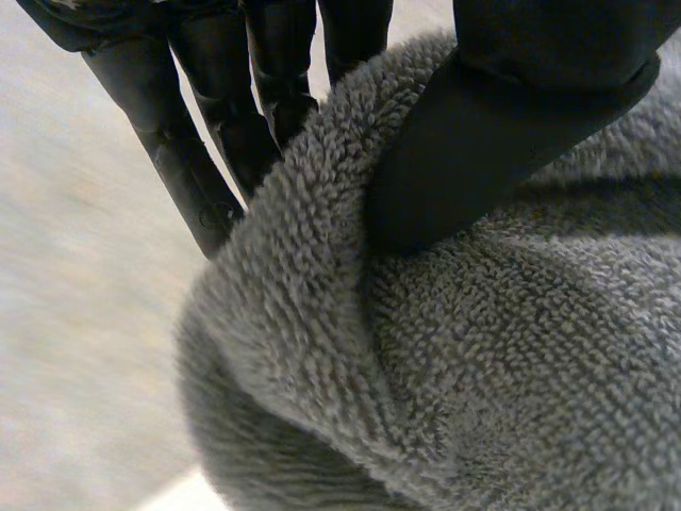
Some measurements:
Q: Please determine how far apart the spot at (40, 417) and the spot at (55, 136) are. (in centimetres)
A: The distance is about 35.4 centimetres.
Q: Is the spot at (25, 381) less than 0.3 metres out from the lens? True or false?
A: false
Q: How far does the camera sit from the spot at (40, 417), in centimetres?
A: 52.1 centimetres or so.
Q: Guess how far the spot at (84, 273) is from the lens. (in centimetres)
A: The camera is 53.2 centimetres from the spot at (84, 273).
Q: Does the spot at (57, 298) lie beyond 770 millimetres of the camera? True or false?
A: false
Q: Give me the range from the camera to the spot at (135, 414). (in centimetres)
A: Close to 55.4 centimetres.
